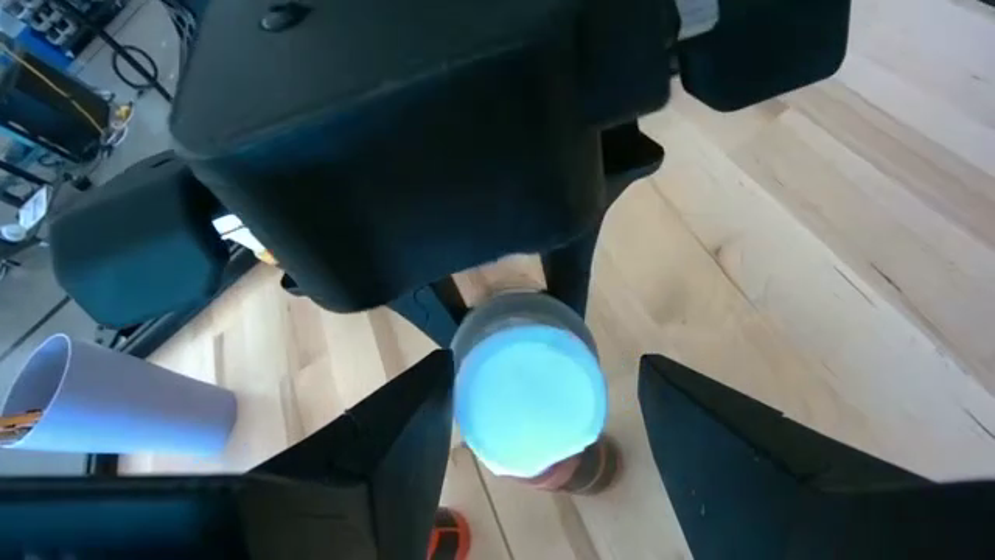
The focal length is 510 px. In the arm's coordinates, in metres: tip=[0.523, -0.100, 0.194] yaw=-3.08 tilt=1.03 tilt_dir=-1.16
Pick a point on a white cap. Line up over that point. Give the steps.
White cap: pixel (530, 380)
Spot straight below the gripper: (548, 372)
Error right in the image ≈ 0.006 m (as if seen from straight overhead; perspective puts the point's pixel left of the landing spot)
Error up in the image ≈ -0.011 m
Image right, in the arm's axes = (cos(yaw), sin(yaw)) = (cos(-3.08), sin(-3.08)) = (-0.998, -0.062)
Image up, in the arm's axes = (-sin(yaw), cos(yaw)) = (0.062, -0.998)
Move = error right · image right + error up · image up = 0.006 · (-0.998, -0.062) + (-0.011) · (0.062, -0.998) = (-0.007, 0.011) m
Target = tip + move = (0.523, -0.100) + (-0.007, 0.011) = (0.516, -0.089) m
Distance to move = √((-0.007)² + 0.011²) = 0.013 m
Already lined up (within 0.02 m)? 0.013 < 0.02, so yes
